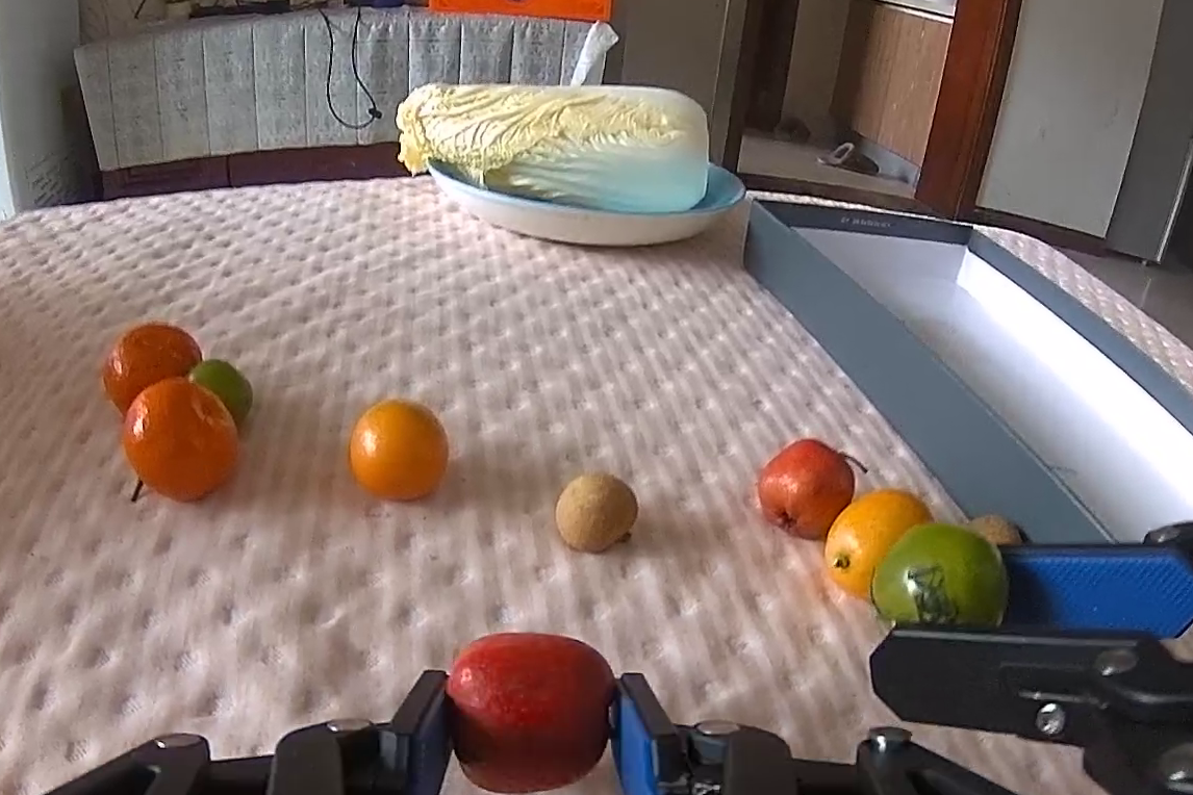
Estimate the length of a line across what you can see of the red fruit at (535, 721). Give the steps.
Real span ≈ 3.1 cm
Edge pixels: (523, 633), (545, 791)
Span in pixels = √((545 - 523)² + (791 - 633)²) = 160 px
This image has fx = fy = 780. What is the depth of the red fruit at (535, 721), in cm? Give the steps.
Distance = focal length × real span / span in pixels = 780 × 3.1 / 160 = 15.1 cm
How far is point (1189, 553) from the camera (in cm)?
11.2
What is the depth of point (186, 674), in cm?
18.7
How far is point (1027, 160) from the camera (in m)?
2.248
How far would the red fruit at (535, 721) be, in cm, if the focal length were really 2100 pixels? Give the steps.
Distance = focal length × real span / span in pixels = 2100 × 3.1 / 160 = 40.7 cm
